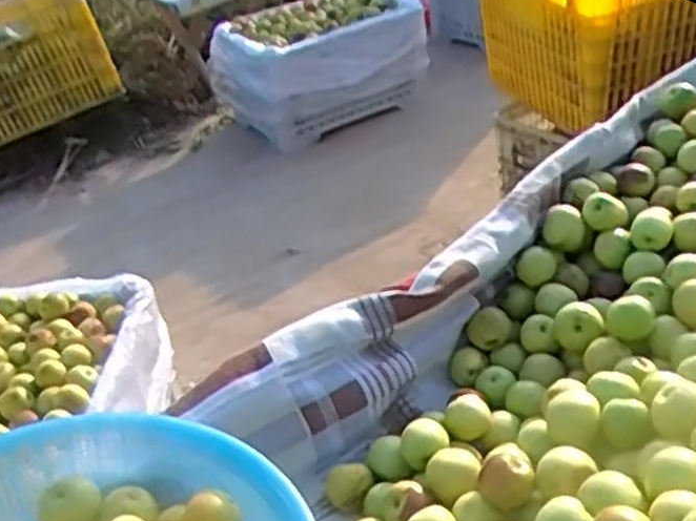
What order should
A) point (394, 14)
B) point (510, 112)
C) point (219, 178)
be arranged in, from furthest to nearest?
point (394, 14) > point (219, 178) > point (510, 112)

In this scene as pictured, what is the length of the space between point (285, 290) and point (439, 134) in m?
0.680

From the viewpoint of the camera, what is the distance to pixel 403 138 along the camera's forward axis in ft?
6.099

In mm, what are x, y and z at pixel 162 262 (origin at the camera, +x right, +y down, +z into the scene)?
(-308, 3, 1402)

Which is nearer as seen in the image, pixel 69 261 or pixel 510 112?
pixel 510 112

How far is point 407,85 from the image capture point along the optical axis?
1857 mm

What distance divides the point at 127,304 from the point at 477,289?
1.596ft

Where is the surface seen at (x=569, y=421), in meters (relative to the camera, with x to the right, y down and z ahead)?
(0.142, 0.104, 0.539)

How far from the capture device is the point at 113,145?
1655mm

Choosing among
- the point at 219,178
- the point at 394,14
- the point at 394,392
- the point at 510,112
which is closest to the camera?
the point at 394,392

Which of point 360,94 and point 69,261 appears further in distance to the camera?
point 360,94

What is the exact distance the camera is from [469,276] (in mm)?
650

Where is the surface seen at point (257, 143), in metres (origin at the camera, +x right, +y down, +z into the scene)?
(-0.189, -0.243, 1.745)

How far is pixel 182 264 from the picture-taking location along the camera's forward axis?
1406 millimetres

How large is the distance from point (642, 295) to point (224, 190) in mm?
1006

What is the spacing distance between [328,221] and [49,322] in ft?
2.078

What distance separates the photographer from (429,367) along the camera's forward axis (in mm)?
655

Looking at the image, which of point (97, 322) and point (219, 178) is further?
point (219, 178)

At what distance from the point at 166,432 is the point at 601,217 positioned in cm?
39.0

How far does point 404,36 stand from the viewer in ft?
5.877

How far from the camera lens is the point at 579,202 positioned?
0.714 meters

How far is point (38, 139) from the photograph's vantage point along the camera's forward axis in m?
1.500

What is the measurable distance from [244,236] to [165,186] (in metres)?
0.189
